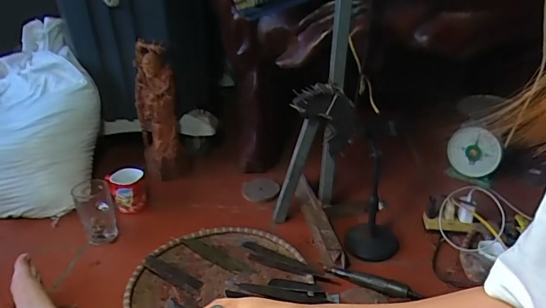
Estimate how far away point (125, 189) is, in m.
0.998
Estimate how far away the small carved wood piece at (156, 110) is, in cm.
114.1
